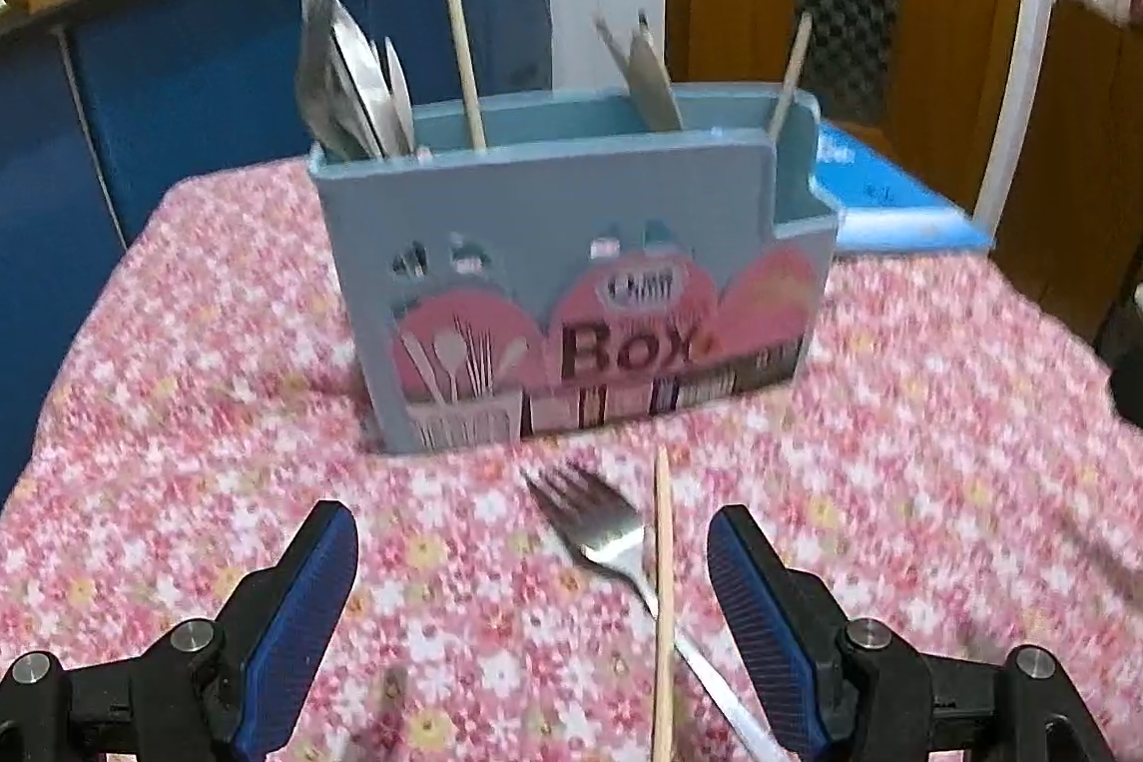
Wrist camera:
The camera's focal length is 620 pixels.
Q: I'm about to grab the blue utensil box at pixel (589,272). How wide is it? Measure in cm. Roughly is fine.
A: roughly 13 cm
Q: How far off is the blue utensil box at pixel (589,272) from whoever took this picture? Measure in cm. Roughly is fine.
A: It's 19 cm away.
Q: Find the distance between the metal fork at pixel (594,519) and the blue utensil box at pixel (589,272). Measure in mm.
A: Around 78 mm.
